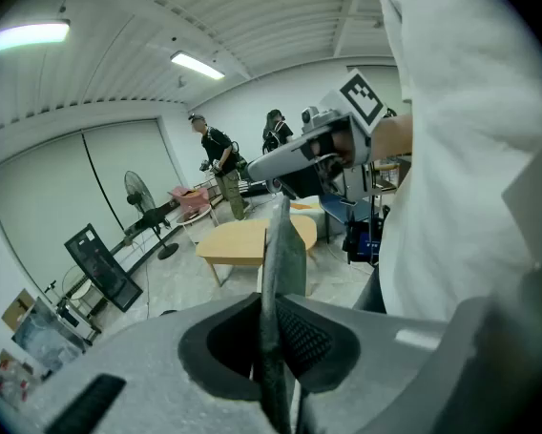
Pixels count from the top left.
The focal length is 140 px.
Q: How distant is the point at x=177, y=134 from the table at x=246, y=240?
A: 12.0 feet
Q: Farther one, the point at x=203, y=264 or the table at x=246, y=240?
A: the point at x=203, y=264
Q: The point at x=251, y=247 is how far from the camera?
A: 3.3 feet
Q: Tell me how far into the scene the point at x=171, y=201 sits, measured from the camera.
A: 9.9 feet
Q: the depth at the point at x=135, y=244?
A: 6.3 feet
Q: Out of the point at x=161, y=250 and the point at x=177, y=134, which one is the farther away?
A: the point at x=177, y=134
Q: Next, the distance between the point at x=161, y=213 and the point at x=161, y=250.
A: 3.2 feet
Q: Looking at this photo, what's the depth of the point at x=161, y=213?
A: 8.9 feet
